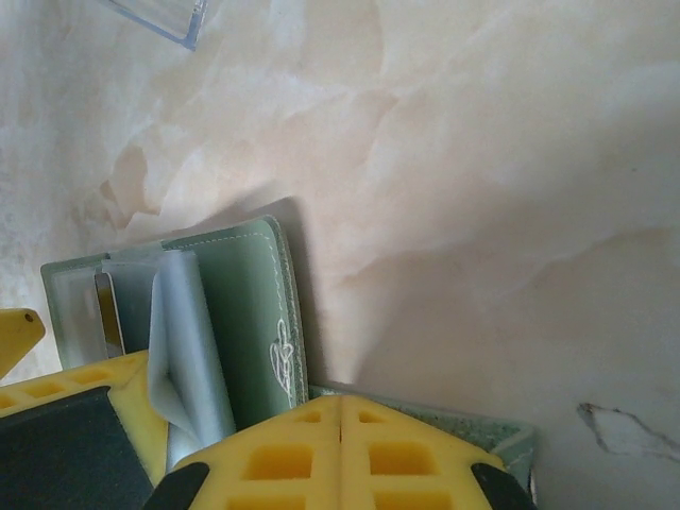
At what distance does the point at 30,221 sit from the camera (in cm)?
22.9

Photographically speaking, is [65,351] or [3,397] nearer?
[3,397]

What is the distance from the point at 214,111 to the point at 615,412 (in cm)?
11.3

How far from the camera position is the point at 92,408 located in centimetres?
10.1

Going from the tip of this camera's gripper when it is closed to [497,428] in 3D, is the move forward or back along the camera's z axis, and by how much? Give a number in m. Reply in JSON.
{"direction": "back", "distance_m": 0.019}

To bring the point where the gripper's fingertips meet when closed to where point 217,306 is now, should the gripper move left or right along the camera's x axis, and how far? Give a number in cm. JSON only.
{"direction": "left", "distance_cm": 3.6}

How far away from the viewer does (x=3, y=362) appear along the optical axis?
0.186 m

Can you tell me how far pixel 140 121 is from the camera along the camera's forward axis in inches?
5.53

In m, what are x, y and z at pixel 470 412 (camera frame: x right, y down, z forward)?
(0.024, 0.029, 0.077)

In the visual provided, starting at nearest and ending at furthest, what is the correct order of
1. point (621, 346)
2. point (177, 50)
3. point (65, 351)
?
point (621, 346)
point (177, 50)
point (65, 351)

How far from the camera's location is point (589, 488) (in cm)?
6.6

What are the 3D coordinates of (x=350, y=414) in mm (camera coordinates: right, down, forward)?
(2, 30, 80)

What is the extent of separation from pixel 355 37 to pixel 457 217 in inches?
1.66

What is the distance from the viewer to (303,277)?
0.330 ft

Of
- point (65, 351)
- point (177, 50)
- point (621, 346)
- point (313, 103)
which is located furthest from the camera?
point (65, 351)

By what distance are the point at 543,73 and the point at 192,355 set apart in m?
0.096

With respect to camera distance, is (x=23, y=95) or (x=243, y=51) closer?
(x=243, y=51)

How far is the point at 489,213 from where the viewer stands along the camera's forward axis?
7.1cm

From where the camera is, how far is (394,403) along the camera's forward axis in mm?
88

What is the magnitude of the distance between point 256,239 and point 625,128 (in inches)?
3.05

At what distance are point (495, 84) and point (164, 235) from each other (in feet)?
0.368

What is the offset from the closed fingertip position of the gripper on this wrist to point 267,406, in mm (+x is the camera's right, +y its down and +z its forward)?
(-20, 4, 17)

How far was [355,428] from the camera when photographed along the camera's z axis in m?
0.074

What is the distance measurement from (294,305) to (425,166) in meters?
0.045

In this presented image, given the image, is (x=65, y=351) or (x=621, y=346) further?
(x=65, y=351)

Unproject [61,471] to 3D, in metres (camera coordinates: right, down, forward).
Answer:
(-0.064, 0.048, 0.095)

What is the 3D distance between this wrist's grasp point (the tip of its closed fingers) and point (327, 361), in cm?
1.3
